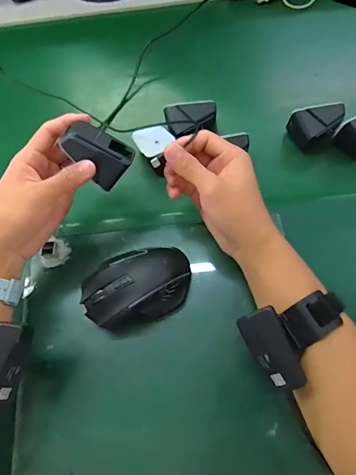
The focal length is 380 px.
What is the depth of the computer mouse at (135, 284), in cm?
40.1
